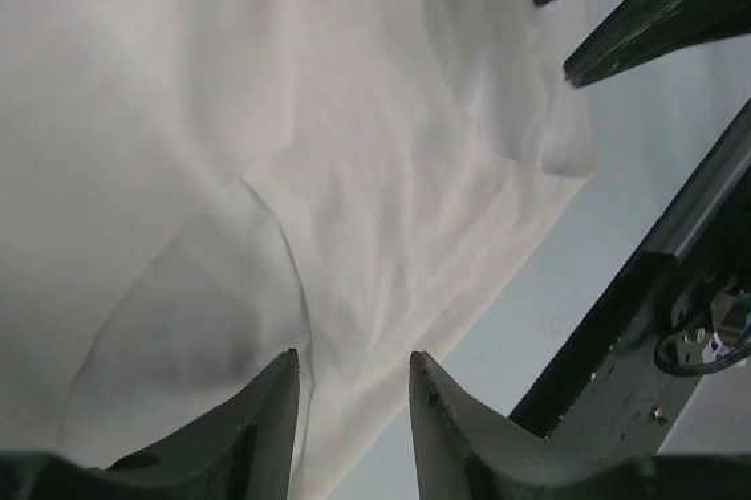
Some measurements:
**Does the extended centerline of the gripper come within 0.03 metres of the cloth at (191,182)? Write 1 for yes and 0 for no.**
0

